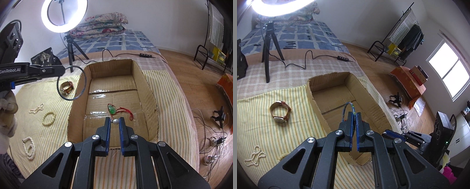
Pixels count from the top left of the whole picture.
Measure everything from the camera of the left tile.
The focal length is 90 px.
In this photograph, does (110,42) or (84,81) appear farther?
(110,42)

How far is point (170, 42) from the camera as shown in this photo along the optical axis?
1190mm

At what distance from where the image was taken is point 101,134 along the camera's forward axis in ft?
0.277

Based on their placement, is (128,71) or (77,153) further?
(128,71)

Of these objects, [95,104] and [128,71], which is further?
[128,71]

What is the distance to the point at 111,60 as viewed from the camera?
0.287 metres

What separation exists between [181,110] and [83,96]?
0.288m

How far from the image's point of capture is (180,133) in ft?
0.551

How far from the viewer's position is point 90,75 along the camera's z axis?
0.309 meters

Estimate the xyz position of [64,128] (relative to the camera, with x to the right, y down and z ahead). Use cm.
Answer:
(-13.9, 8.9, 21.0)

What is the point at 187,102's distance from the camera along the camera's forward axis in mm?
240

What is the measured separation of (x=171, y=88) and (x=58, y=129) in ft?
1.240

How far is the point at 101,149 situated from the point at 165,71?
0.368 meters

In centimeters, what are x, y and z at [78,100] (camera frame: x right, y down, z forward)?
(-9.1, 0.9, 20.8)

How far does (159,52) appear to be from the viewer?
508 millimetres

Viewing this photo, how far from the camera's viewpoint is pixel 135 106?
0.766 feet

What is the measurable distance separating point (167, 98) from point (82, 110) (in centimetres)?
24.8
